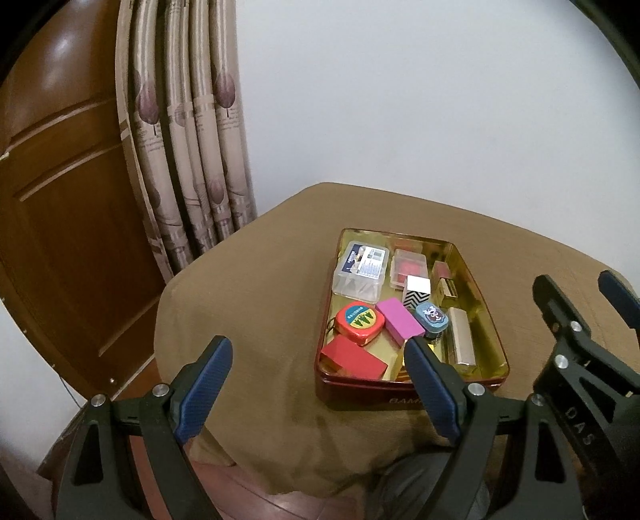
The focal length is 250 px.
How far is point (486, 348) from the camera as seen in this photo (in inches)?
7.93

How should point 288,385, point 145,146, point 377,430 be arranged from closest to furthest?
point 377,430 → point 288,385 → point 145,146

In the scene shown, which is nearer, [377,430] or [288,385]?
[377,430]

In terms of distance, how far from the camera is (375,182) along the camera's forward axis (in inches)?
26.75

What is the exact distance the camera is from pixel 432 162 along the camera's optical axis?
0.57 m

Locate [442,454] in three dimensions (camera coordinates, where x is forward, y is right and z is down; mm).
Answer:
(175, 123, 183)

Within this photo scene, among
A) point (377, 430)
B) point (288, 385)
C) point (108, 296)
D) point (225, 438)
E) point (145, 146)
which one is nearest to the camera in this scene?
point (377, 430)

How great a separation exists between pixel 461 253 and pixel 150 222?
779 mm

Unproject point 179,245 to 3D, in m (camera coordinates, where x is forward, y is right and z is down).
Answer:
(0.686, -0.445, -0.087)

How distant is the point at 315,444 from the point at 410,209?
1.729 feet

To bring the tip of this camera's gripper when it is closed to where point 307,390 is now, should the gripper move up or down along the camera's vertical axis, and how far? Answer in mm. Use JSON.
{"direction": "down", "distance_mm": 80}

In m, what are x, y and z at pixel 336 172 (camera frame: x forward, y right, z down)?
(0.715, 0.052, -0.308)

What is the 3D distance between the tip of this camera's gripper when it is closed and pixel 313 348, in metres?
0.12

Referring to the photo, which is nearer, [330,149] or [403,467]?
[403,467]

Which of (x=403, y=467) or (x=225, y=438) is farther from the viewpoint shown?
(x=225, y=438)

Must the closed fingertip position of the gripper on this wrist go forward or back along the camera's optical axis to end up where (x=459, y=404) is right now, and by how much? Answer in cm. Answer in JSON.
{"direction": "back", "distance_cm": 6.9}

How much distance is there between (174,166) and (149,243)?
268 millimetres

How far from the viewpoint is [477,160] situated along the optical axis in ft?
1.64

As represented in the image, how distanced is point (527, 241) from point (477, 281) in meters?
0.30

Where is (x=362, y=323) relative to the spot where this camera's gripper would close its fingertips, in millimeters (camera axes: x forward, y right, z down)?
(115, 44, 17)

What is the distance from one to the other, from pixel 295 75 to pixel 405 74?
0.33 meters

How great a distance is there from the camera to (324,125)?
637mm

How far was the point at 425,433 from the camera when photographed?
0.18 m

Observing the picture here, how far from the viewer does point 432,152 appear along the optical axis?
0.55 metres

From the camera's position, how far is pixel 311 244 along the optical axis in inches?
16.10

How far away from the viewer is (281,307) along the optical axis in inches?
11.46

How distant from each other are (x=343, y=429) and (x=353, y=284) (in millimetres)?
163
